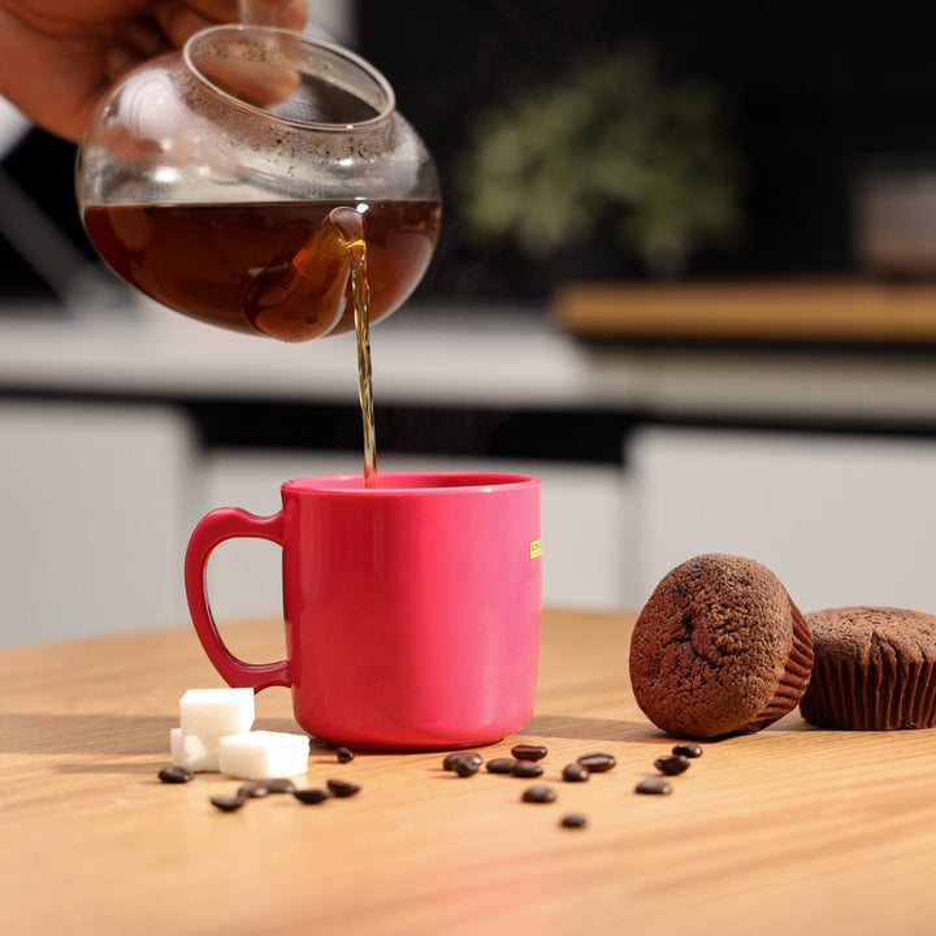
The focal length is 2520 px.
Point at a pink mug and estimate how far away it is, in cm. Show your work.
Location: (395, 605)
Edge pixels: (187, 584), (538, 620)
Span in pixels = √((538 − 187)² + (620 − 584)²) = 353 px
Physical span ≈ 11.5 cm
Depth = focal length × physical span ÷ span in pixels = 2520 × 11.5 ÷ 353 = 82.1 cm
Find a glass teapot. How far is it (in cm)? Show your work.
Location: (259, 183)
Edge pixels: (82, 144), (438, 222)
Span in pixels = √((438 − 82)² + (222 − 144)²) = 364 px
Physical span ≈ 12.7 cm
Depth = focal length × physical span ÷ span in pixels = 2520 × 12.7 ÷ 364 = 87.9 cm
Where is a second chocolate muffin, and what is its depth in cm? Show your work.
Location: (719, 649)
Edge pixels: (664, 731), (771, 572)
Span in pixels = √((771 − 664)² + (731 − 572)²) = 192 px
Physical span ≈ 6.3 cm
Depth = focal length × physical span ÷ span in pixels = 2520 × 6.3 ÷ 192 = 82.7 cm
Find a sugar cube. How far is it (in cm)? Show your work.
Location: (263, 754)
Edge pixels: (219, 757), (307, 753)
Span in pixels = √((307 − 219)² + (757 − 753)²) = 88 px
Physical span ≈ 2.8 cm
Depth = focal length × physical span ÷ span in pixels = 2520 × 2.8 ÷ 88 = 80.2 cm
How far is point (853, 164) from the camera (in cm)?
219.9
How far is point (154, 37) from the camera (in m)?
1.05
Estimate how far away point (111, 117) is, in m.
0.89
